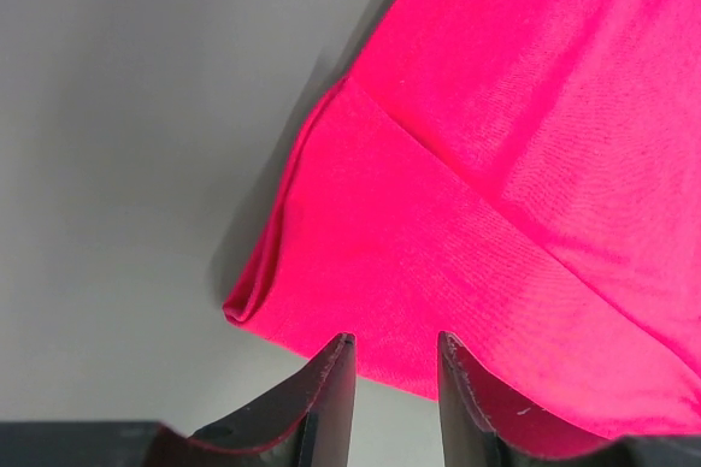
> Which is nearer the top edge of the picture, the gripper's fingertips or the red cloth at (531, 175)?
the red cloth at (531, 175)
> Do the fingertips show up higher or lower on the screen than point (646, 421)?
higher
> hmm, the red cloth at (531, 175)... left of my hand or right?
right
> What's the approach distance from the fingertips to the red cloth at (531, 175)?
11.9 cm
